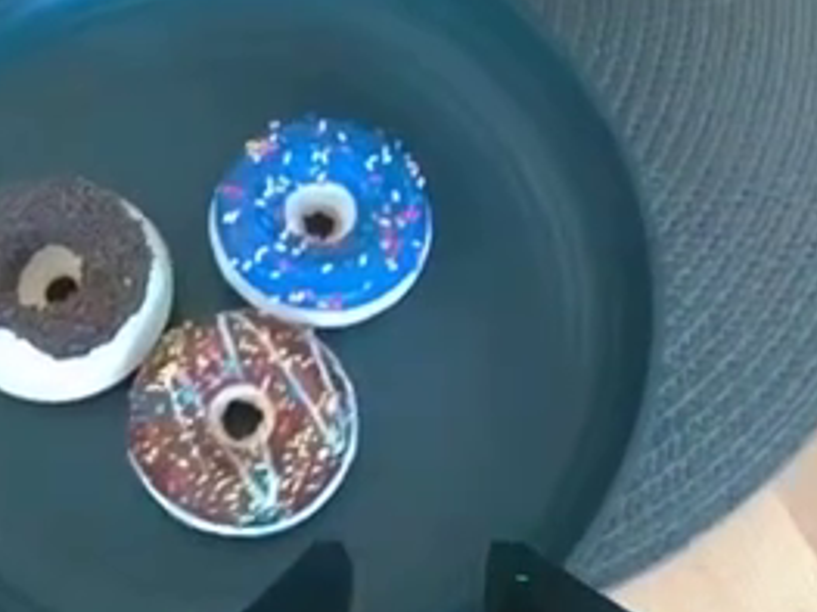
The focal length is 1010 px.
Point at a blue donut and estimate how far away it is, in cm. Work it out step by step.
Pixel: (318, 206)
Edge pixels: (209, 223), (430, 223)
Span in pixels = 430 − 209 = 221 px
Real span ≈ 4.9 cm
Depth = focal length × real span ÷ span in pixels = 1010 × 4.9 ÷ 221 = 22.4 cm
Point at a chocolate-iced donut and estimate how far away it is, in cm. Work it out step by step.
Pixel: (63, 284)
Edge pixels: (6, 392), (107, 189)
Span in pixels = √((107 − 6)² + (392 − 189)²) = 227 px
Real span ≈ 5.0 cm
Depth = focal length × real span ÷ span in pixels = 1010 × 5.0 ÷ 227 = 22.2 cm
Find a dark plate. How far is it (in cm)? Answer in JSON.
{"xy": [159, 23], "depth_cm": 24.6}
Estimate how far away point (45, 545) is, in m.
0.219
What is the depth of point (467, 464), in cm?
22.4
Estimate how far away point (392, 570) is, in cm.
21.6
